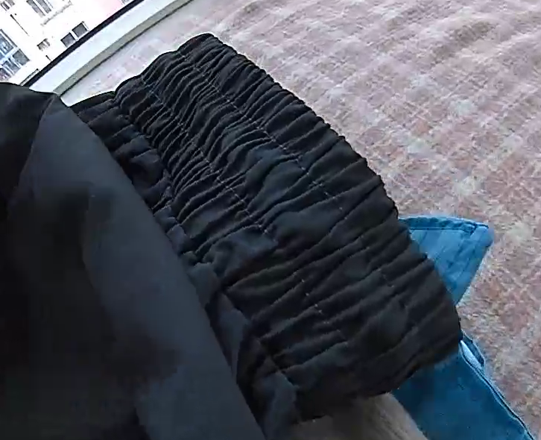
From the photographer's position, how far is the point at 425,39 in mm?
294

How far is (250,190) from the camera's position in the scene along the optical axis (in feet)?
0.406

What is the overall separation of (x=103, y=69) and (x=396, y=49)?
268 mm

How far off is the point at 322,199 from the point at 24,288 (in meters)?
0.097

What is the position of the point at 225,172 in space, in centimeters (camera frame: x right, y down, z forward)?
(-1.2, -1.3, 12.9)

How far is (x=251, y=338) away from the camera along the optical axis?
0.104 meters

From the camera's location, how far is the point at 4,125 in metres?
0.146

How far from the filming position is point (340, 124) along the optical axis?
270mm

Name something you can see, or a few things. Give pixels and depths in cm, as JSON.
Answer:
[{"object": "gathered elastic waistband", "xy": [271, 223], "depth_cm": 11.7}]

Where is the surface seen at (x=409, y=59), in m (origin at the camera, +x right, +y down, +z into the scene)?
(0.095, -0.109, 0.286)

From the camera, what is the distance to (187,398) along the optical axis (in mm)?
89

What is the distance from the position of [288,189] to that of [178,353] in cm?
5.0

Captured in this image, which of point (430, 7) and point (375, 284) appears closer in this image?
point (375, 284)

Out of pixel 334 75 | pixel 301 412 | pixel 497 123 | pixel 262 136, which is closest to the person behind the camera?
pixel 301 412

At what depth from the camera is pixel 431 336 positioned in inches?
3.93

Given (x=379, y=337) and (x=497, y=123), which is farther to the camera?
(x=497, y=123)

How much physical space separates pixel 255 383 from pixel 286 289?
0.023 metres

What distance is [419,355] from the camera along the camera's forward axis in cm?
9.9
